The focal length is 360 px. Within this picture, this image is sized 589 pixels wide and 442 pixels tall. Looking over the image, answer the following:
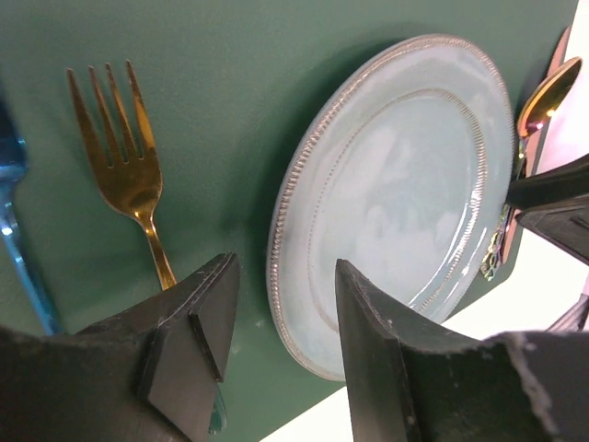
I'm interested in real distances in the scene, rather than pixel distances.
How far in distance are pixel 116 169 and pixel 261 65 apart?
0.074 meters

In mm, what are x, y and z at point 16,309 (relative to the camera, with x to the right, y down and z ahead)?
(-104, 31, 130)

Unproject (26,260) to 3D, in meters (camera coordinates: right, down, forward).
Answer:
(-0.096, 0.013, 0.126)

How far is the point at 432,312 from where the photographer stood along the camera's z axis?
29.2 centimetres

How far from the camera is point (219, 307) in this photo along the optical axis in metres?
0.109

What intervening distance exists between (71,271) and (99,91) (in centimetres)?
6.8

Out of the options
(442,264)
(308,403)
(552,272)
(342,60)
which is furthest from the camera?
(552,272)

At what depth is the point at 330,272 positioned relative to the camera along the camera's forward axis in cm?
21.3

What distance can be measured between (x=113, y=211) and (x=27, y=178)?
0.097 feet

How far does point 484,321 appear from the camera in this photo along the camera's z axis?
40.9 centimetres

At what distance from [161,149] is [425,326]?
11.6 centimetres

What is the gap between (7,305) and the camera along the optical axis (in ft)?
0.421

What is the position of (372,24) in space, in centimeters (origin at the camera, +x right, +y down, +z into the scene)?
(3.7, -10.2, 18.1)

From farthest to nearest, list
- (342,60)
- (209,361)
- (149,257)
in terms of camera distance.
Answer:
(342,60), (149,257), (209,361)

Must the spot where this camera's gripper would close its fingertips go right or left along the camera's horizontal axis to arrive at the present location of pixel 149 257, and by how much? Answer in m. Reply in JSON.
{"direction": "left", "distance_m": 0.059}

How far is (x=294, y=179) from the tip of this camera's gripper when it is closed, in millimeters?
39

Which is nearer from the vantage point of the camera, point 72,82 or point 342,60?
point 72,82

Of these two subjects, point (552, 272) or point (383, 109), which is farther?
point (552, 272)

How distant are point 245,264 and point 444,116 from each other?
151 millimetres

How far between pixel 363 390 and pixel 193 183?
110 mm

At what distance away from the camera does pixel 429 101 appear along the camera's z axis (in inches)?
8.07

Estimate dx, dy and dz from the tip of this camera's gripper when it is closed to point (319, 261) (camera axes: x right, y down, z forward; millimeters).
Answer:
(16, 5, 52)

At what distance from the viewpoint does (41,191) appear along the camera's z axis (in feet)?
0.404

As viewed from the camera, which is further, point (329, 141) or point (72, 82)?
point (329, 141)

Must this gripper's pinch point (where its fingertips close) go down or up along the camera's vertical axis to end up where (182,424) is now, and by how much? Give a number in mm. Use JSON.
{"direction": "down", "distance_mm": 29}

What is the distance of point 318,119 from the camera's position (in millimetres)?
160

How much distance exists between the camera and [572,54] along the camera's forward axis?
318 millimetres
